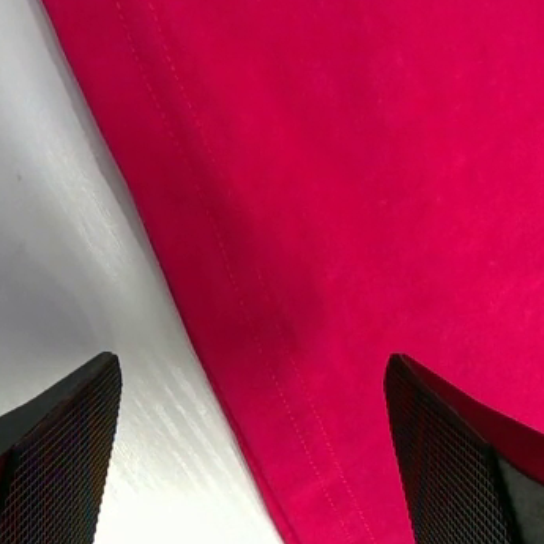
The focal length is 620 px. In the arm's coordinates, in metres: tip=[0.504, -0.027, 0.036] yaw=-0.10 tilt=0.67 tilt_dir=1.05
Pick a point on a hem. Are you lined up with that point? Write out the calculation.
Hem: at (207, 292)
Going straight down, the gripper lands at: (229, 345)
Gap right in the image ~ -0.007 m
Gap up in the image ~ 0.015 m
Image right, in the arm's axes = (cos(yaw), sin(yaw)) = (cos(-0.10), sin(-0.10)) = (0.995, -0.100)
Image up, in the arm's axes = (-sin(yaw), cos(yaw)) = (0.100, 0.995)
Move = gap right * image right + gap up * image up = -0.007 * (0.995, -0.100) + 0.015 * (0.100, 0.995) = (-0.005, 0.016) m
Target = tip + move = (0.504, -0.027) + (-0.005, 0.016) = (0.499, -0.011) m
Length of the move = sqrt((-0.005)**2 + 0.016**2) = 0.017 m
Lined up (within 0.02 m)? 0.017 < 0.02, so yes
